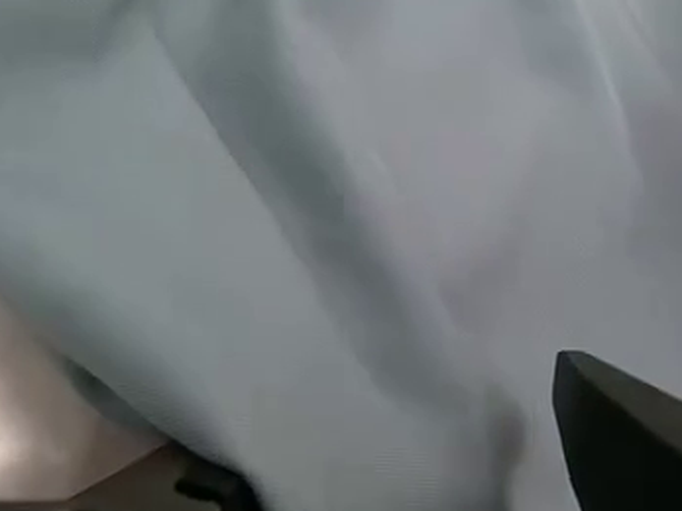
Tell me how far into the scene the surface at <287, 270> sits, measured from the camera.
a: 22 centimeters
b: 5 centimeters
c: 11 centimeters
d: 44 centimeters
c: 11 centimeters
What's the camera depth reading for the surface at <339, 140>?
a: 31 centimeters
b: 19 centimeters
c: 11 centimeters
d: 50 centimeters
c: 11 centimeters
Can you see whether the surface at <223, 256> or the surface at <470, 101> is farther from the camera?
a: the surface at <223, 256>
b: the surface at <470, 101>
b: the surface at <470, 101>
Camera-to-surface at <221, 221> range?
a: 67 centimeters
b: 19 centimeters
c: 10 centimeters
d: 36 centimeters
c: 10 centimeters
Looking at this photo, what's the depth of the surface at <114, 309>?
a: 13 centimeters
b: 9 centimeters
b: 9 centimeters
depth of the surface at <195, 111>
a: 11 centimeters
b: 19 centimeters
c: 35 centimeters
a: 11 centimeters
Estimate how far the surface at <221, 221> lies from the surface at <339, 140> in the physical scene. (in cm) Round it.
3 centimeters
What distance separates the surface at <223, 256> from the surface at <114, 309>? (in cm) Round it.
2 centimeters
